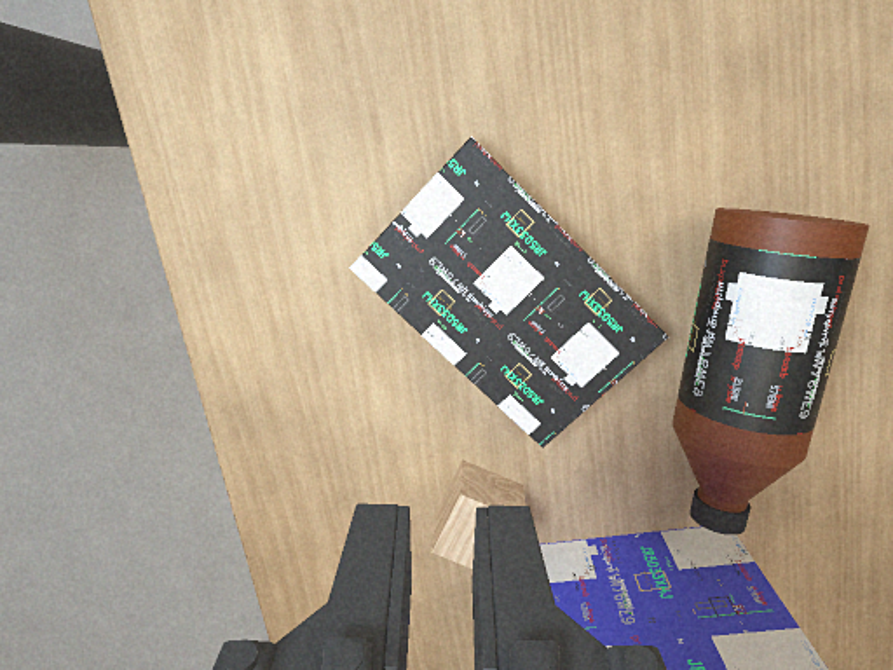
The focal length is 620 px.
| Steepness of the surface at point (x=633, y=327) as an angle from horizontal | 0 deg |
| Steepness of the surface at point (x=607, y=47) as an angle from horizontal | 0 deg |
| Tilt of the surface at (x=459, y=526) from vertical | 90 deg |
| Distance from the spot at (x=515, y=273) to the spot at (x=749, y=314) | 5 inches |
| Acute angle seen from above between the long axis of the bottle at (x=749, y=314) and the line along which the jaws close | 86 deg |
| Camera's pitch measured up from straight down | 16 deg |
